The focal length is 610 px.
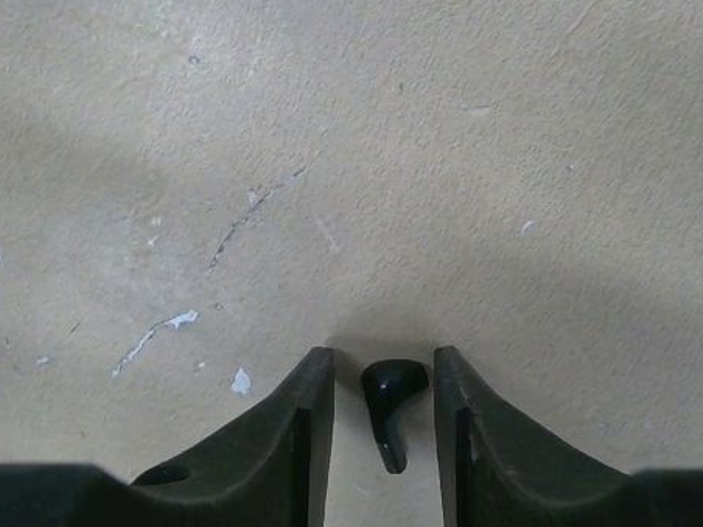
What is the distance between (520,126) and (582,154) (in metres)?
0.01

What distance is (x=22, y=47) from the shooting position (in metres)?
0.14

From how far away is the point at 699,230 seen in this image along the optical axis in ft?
0.44

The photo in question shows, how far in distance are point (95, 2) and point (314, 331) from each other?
0.291ft

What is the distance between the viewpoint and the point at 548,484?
0.224 feet

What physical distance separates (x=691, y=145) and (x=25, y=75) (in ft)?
0.49

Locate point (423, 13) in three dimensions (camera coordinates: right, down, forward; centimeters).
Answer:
(1.5, -5.3, 13.1)

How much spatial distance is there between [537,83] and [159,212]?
9.2 cm

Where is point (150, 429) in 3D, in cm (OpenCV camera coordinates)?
(-5.4, 4.5, 16.6)

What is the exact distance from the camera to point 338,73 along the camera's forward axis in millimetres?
136

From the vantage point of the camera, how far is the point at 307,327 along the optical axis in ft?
0.50

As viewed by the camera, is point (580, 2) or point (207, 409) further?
point (207, 409)

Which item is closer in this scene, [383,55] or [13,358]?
[383,55]

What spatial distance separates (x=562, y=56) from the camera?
0.13 m

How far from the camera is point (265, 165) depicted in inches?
5.64

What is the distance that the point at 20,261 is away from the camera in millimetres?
158

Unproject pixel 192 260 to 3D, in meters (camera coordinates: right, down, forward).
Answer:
(-0.039, -0.001, 0.152)

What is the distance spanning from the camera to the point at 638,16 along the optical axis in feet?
0.41

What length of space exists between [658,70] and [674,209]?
3.0 cm

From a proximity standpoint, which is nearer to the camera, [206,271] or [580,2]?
[580,2]

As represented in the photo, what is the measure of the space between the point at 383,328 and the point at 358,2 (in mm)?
74
